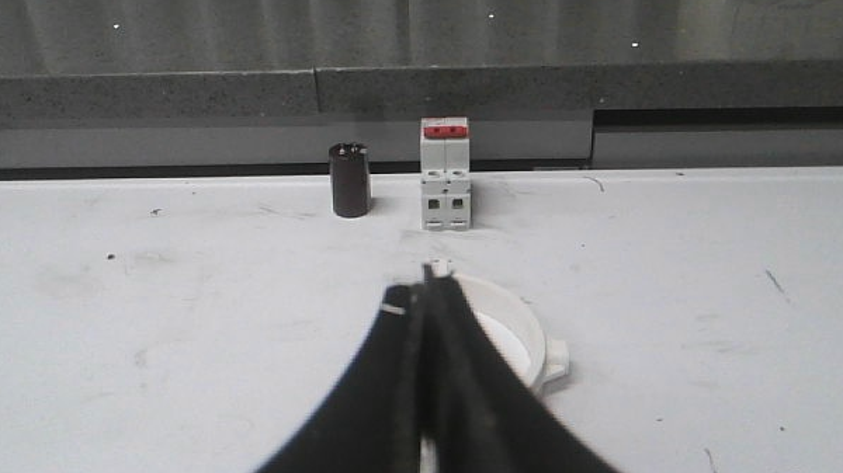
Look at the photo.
### how much further does the gripper need to advance to be level with the breaker near (443,134)
36.8cm

### If I wanted my jaws lined up with the breaker near (443,134), how far would I slide sideways?
1.6cm right

